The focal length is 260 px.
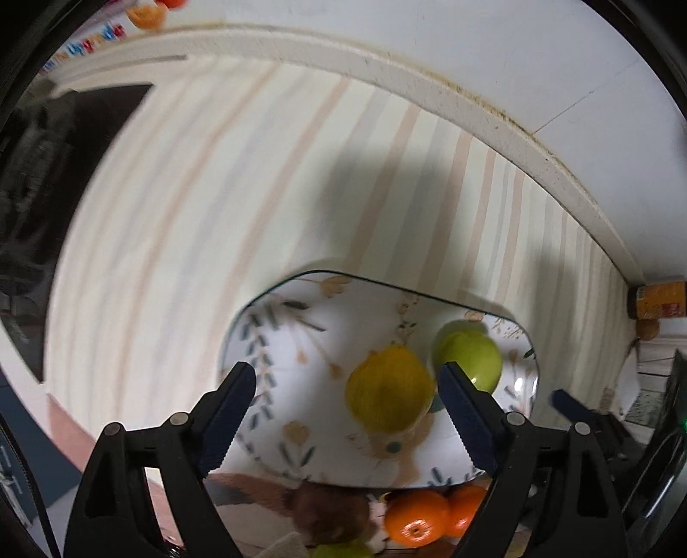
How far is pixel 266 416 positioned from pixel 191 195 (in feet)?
0.627

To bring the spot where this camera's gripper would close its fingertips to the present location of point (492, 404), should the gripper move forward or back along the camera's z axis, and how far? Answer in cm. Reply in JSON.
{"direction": "back", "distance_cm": 5.4}

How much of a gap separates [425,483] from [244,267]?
0.768ft

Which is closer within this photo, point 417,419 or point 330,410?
point 417,419

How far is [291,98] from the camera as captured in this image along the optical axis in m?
0.205

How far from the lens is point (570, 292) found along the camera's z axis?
0.805 feet

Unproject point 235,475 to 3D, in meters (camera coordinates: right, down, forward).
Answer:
(-0.098, 0.163, 0.178)

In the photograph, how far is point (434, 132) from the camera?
226 millimetres

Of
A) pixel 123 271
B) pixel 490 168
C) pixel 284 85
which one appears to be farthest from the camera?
pixel 490 168

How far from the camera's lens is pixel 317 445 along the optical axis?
181 millimetres

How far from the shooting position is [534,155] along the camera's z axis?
8.33 inches

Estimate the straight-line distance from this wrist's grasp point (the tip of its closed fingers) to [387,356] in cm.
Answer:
3.1

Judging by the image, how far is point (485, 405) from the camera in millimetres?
76

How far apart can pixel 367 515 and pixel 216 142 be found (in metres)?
0.340

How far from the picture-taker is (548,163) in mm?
208

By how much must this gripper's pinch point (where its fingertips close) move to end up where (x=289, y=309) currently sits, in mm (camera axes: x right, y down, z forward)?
(-39, -23, 49)

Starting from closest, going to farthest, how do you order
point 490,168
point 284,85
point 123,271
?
point 123,271 → point 284,85 → point 490,168

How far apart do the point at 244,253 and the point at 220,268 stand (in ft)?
0.073

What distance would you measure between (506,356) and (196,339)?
269mm

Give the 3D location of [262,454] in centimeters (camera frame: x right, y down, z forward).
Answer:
(-6.1, 11.8, 16.0)

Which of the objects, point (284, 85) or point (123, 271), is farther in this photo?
point (284, 85)

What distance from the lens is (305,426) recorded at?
183 millimetres

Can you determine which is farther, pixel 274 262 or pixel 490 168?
pixel 490 168

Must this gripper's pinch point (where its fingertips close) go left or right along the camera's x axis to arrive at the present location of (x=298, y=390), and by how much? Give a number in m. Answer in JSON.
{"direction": "left", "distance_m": 0.035}

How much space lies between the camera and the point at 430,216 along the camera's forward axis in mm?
218

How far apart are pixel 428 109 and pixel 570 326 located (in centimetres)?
31.2

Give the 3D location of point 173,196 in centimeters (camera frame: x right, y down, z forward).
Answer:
(-15.0, -8.4, 18.5)
